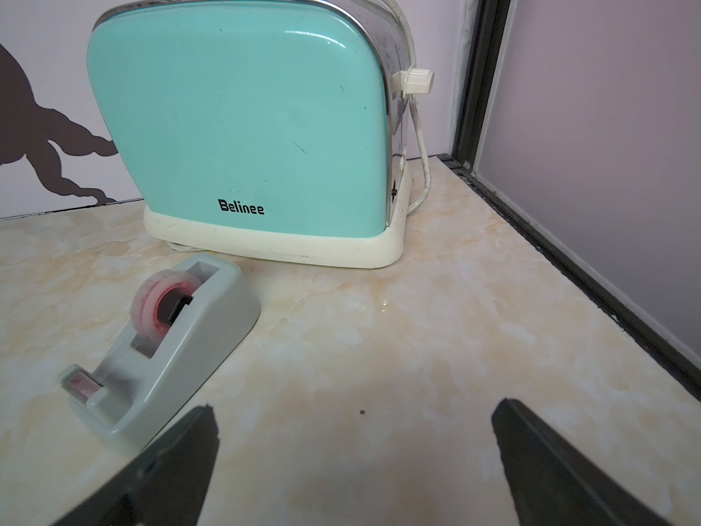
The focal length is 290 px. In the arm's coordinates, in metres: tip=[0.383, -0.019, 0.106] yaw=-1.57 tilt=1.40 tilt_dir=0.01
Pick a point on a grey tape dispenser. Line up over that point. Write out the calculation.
Grey tape dispenser: pixel (165, 346)
Where the gripper would land: (367, 519)
Gap right in the image ≈ -0.125 m
Gap up in the image ≈ 0.070 m
Image right, in the arm's axes = (cos(yaw), sin(yaw)) = (cos(-1.57), sin(-1.57)) = (0.001, -1.000)
Image up, in the arm's axes = (-sin(yaw), cos(yaw)) = (1.000, 0.001)
Move = gap right · image right + gap up · image up = -0.125 · (0.001, -1.000) + 0.070 · (1.000, 0.001) = (0.070, 0.125) m
Target = tip + move = (0.383, -0.019) + (0.070, 0.125) = (0.453, 0.106) m
Length of the move = √(0.070² + 0.125²) = 0.143 m
Lined up before moving (within 0.02 m)? 0.143 ≥ 0.02, so no
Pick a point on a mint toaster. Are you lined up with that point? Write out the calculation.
Mint toaster: pixel (242, 128)
Where the gripper would land: (367, 519)
Gap right in the image ≈ -0.087 m
Gap up in the image ≈ 0.186 m
Image right, in the arm's axes = (cos(yaw), sin(yaw)) = (cos(-1.57), sin(-1.57)) = (0.001, -1.000)
Image up, in the arm's axes = (-sin(yaw), cos(yaw)) = (1.000, 0.001)
Move = gap right · image right + gap up · image up = -0.087 · (0.001, -1.000) + 0.186 · (1.000, 0.001) = (0.186, 0.087) m
Target = tip + move = (0.383, -0.019) + (0.186, 0.087) = (0.569, 0.068) m
Length of the move = √(0.186² + 0.087²) = 0.205 m
Lined up (within 0.02 m)? 0.205 ≥ 0.02, so no
